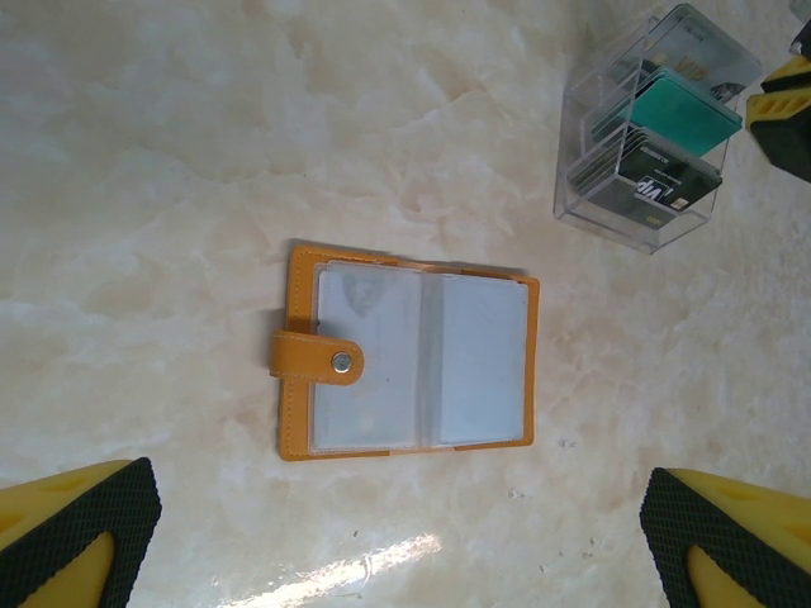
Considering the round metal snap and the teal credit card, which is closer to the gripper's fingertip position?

The round metal snap

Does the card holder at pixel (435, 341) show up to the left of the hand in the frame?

No

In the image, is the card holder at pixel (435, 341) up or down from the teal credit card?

Down

